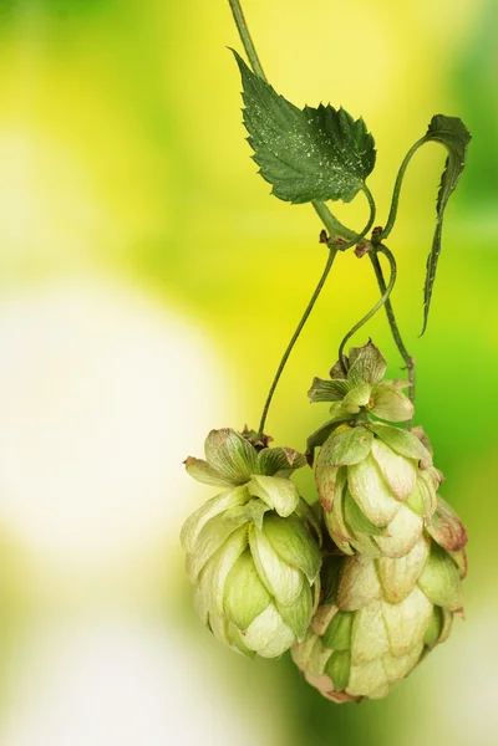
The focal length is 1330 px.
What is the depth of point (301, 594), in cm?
24.6
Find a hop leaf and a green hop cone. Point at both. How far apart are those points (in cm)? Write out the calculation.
Hop leaf: pixel (305, 144), depth ≈ 24.2 cm
Green hop cone: pixel (253, 546), depth ≈ 24.2 cm
Offset across the image ≈ 7.4 cm
Depth offset = 24.2 - 24.2 = 0.0 cm
Total distance = √(offset across the image² + depth offset²) = √(7.4² + 0.0²) = 7.4 cm
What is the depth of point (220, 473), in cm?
25.0
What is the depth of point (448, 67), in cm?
33.5
